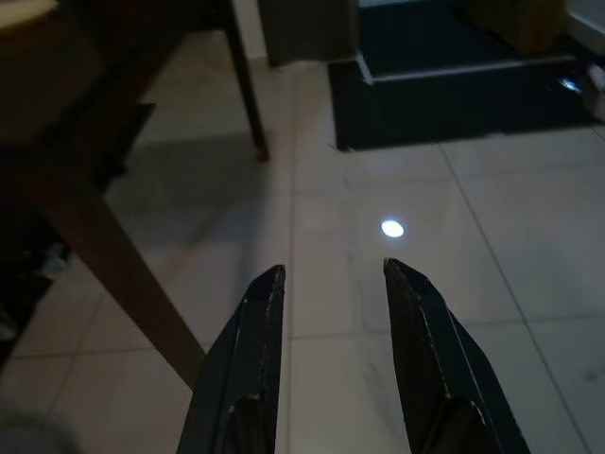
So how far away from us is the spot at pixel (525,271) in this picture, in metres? ~0.939 m.
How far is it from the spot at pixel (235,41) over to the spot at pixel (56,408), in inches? ~42.2 in.
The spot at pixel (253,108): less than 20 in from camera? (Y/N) N.
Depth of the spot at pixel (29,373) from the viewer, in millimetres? ~925 mm.
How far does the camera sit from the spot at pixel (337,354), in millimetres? ~858 mm.
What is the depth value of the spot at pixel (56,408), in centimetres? ~85.9 cm.
